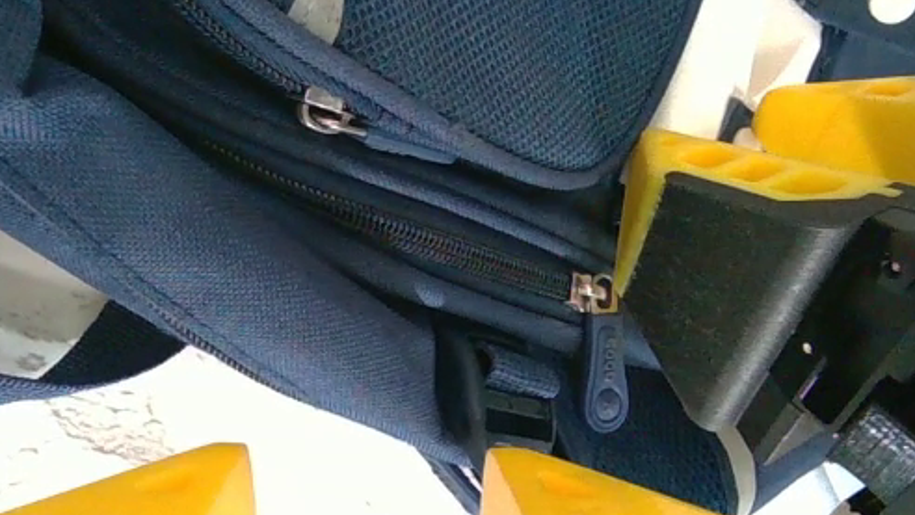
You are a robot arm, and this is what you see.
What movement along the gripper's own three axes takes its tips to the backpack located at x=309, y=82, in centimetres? left: 1.2; up: 3.4; forward: 6.5
